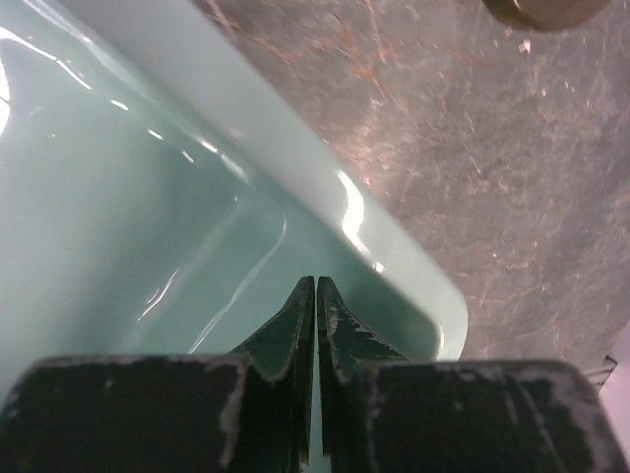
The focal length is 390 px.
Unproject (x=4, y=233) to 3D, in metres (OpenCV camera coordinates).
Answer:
(-0.146, -0.001, 0.175)

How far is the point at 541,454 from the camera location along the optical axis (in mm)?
29

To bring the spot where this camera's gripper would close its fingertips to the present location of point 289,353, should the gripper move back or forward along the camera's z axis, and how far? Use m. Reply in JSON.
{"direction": "back", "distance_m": 0.069}

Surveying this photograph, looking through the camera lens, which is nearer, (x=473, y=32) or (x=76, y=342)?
(x=76, y=342)

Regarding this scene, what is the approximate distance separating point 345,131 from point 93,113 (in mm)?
133

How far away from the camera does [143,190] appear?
193mm

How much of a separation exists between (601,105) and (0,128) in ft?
1.410

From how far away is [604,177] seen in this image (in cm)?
39.2

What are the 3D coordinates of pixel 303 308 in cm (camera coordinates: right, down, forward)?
(-0.5, 2.2, 11.3)

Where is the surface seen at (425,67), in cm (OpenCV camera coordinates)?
(6.6, -10.5, 23.9)

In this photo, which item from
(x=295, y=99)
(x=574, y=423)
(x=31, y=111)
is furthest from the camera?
(x=295, y=99)

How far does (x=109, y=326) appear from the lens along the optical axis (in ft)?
0.716

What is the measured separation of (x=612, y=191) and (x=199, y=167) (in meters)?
0.434

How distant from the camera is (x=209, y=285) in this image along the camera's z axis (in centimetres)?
23.9

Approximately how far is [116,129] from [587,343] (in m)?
0.667

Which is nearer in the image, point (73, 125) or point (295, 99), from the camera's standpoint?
point (73, 125)

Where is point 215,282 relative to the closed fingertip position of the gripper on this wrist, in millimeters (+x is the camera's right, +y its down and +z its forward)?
(-64, 10, 92)

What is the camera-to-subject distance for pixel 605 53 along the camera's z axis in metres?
0.311

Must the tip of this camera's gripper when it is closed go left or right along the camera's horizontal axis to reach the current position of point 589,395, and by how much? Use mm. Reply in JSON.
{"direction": "right", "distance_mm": 25}

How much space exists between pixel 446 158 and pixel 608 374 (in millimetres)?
659

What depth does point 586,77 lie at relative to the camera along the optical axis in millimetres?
312

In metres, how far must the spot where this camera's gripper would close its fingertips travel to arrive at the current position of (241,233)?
0.100

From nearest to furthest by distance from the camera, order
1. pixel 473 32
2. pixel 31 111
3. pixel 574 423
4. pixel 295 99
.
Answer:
pixel 574 423 → pixel 31 111 → pixel 295 99 → pixel 473 32

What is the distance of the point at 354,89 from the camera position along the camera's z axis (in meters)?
0.224

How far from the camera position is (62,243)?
7.41 inches

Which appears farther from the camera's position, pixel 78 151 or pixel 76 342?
pixel 76 342

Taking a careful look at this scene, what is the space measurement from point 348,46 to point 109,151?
0.445ft
